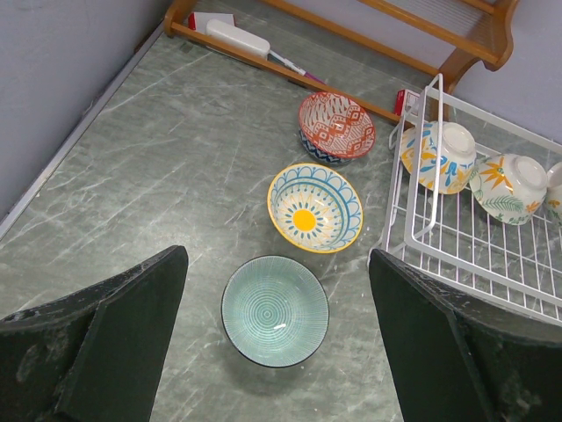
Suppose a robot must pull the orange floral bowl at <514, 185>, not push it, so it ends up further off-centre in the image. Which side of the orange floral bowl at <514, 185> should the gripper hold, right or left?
Right.

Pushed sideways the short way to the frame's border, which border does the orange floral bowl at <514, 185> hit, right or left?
Right.

